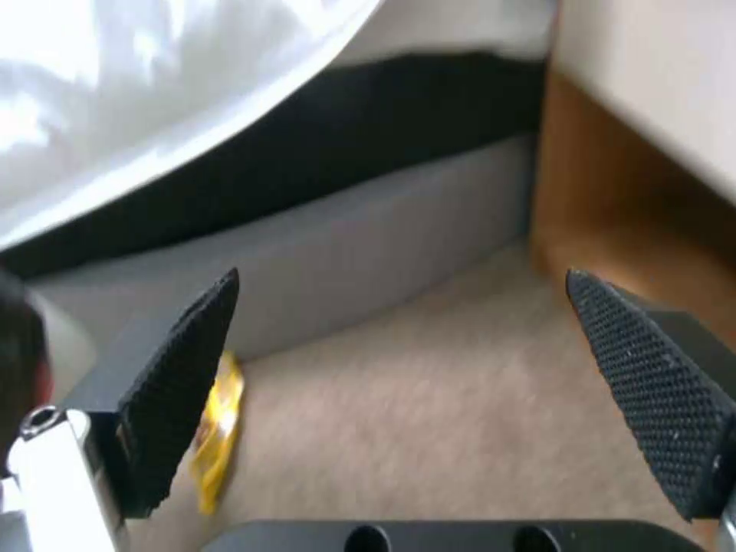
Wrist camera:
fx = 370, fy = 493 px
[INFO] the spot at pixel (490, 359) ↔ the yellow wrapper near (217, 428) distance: 16.7in
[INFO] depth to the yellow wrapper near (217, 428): 21.9in
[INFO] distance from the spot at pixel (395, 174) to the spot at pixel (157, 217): 12.8in
